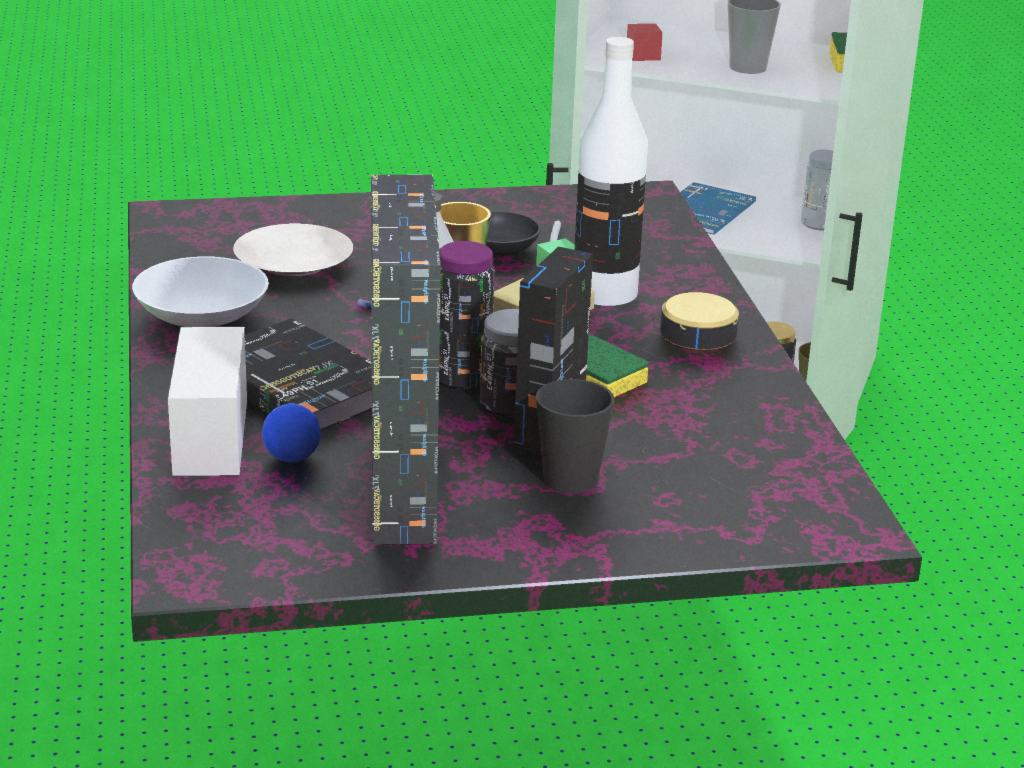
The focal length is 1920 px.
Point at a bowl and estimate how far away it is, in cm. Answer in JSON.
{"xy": [200, 290], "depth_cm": 218.1}
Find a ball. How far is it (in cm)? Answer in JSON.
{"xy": [291, 433], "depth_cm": 182.9}
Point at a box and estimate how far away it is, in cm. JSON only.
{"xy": [208, 401], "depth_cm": 179.8}
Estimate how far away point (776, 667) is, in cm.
279.0
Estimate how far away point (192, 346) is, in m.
1.887
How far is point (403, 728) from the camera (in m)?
2.639
